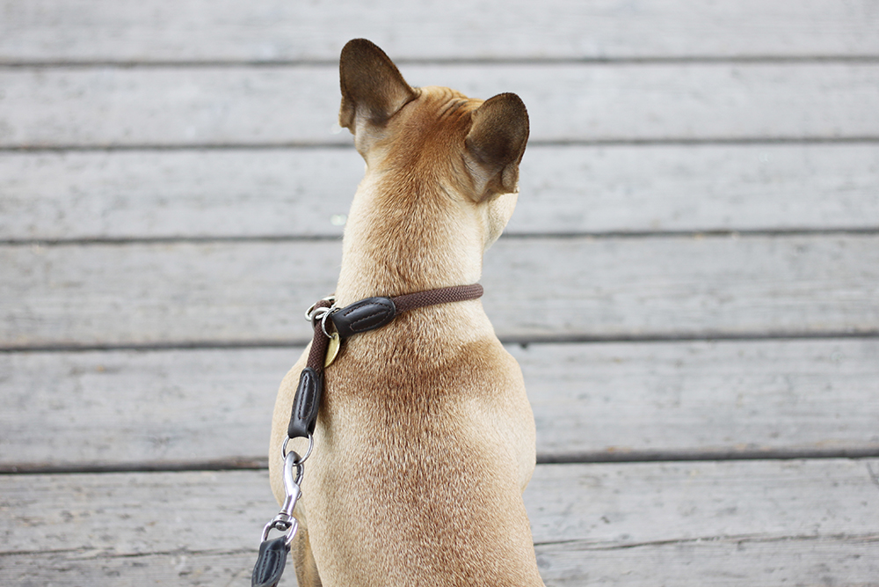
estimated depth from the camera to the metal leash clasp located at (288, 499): 48.7 centimeters
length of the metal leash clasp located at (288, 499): 7.0 centimeters
